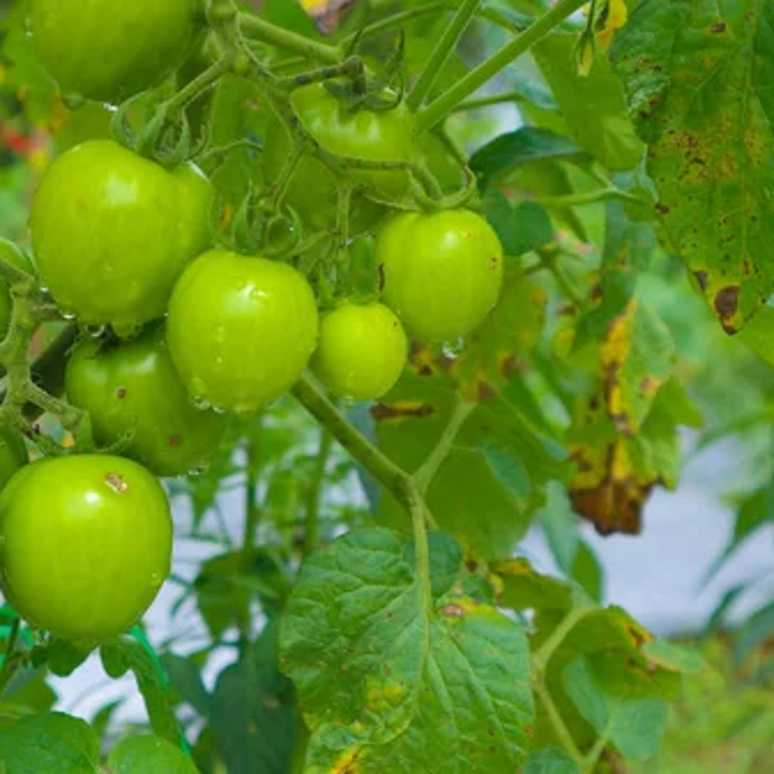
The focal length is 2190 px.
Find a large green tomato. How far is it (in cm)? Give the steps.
Location: (116, 233)
Endpoints: (70, 312), (157, 164)
Apparent size = √((157 − 70)² + (312 − 164)²) = 172 px
Physical size ≈ 5.4 cm
Distance from the camera = focal length × physical size / apparent size = 2190 × 5.4 / 172 = 68.8 cm
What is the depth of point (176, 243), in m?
0.70
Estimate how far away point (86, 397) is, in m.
0.72
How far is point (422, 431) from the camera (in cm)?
98.8
